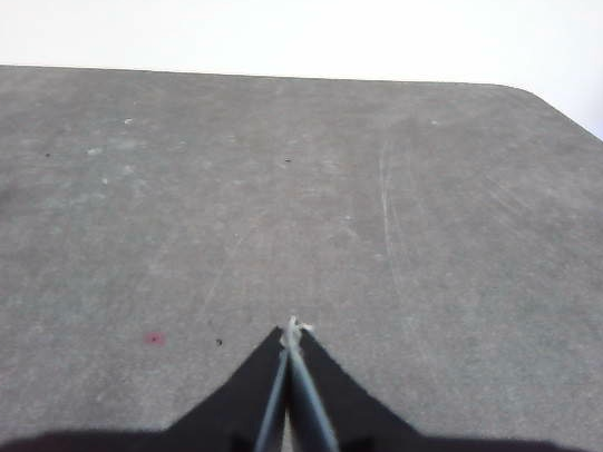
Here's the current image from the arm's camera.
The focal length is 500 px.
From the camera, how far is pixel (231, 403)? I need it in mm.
87 millimeters

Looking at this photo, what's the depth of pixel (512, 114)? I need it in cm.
68 centimeters

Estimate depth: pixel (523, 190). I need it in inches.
19 inches

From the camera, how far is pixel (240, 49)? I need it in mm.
703 millimeters

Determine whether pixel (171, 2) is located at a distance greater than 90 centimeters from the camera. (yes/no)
no

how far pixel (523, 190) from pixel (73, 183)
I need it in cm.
41 centimeters

